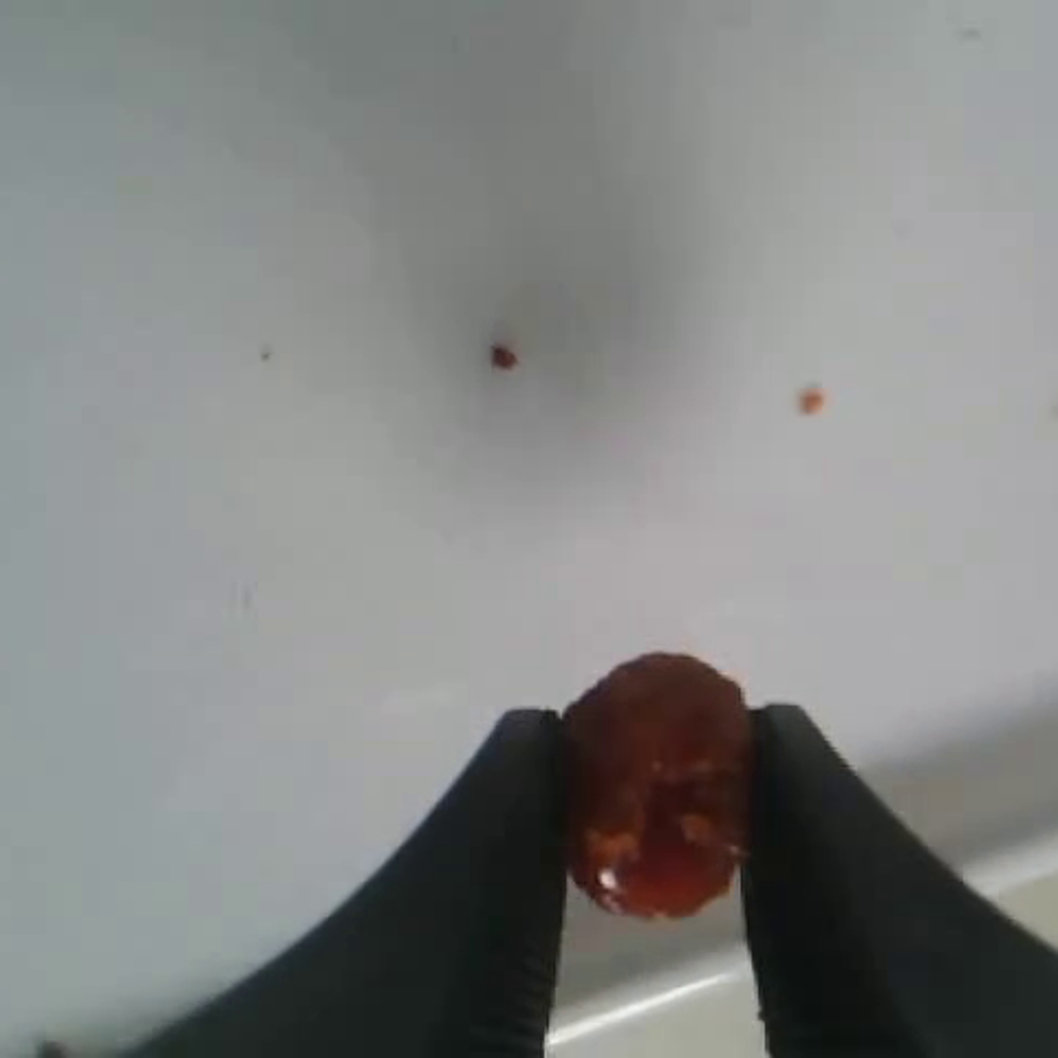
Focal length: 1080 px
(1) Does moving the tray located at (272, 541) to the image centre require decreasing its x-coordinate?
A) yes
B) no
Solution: B
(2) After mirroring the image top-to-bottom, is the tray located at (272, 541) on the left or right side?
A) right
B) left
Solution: B
